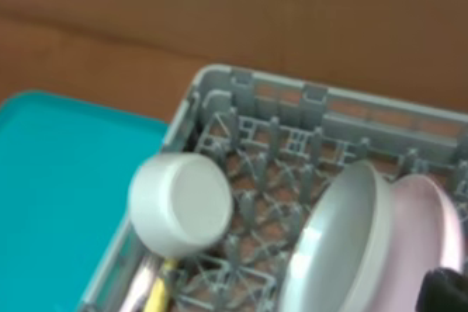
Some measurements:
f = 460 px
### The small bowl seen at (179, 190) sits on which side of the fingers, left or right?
left

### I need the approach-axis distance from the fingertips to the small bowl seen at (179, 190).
32.2 cm

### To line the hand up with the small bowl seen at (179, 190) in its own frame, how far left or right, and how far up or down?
left 2.9 cm, down 18.3 cm

